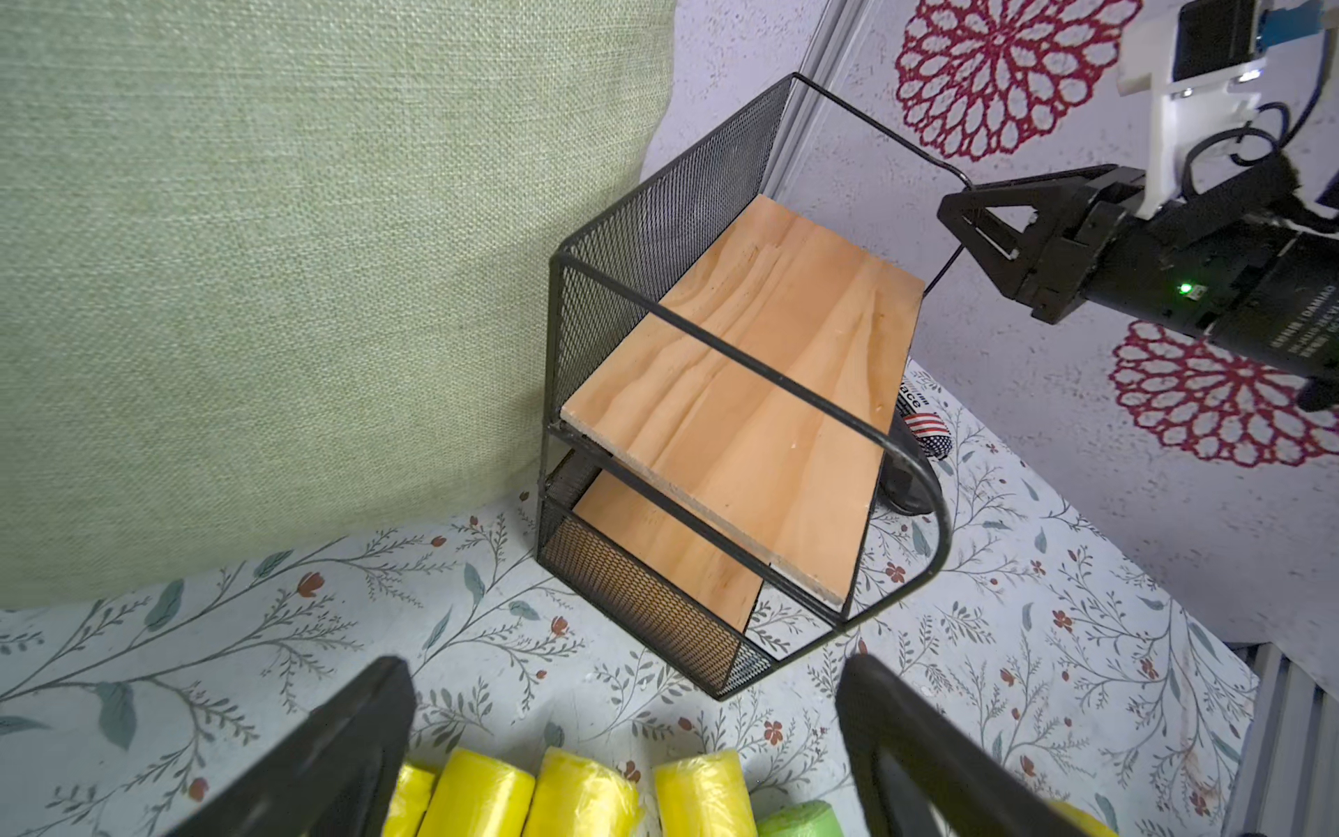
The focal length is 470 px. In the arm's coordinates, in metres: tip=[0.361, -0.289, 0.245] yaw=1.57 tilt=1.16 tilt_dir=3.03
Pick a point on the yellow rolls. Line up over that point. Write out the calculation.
Yellow rolls: at (580, 794)
Going straight down, the gripper lands at: (549, 764)
Offset right in the picture ≈ 0.017 m
Offset up in the picture ≈ -0.013 m
Picture right, in the arm's axes = (cos(yaw), sin(yaw)) = (cos(1.57), sin(1.57)) = (0.001, 1.000)
Picture up, in the arm's axes = (-sin(yaw), cos(yaw)) = (-1.000, 0.001)
Move = offset right × picture right + offset up × picture up = 0.017 × (0.001, 1.000) + (-0.013) × (-1.000, 0.001) = (0.013, 0.017) m
New position = tip + move = (0.361, -0.289) + (0.013, 0.017) = (0.374, -0.272) m
Length of the move = √(0.013² + 0.017²) = 0.021 m
Lined up already (within 0.02 m)? 0.021 ≥ 0.02, so no
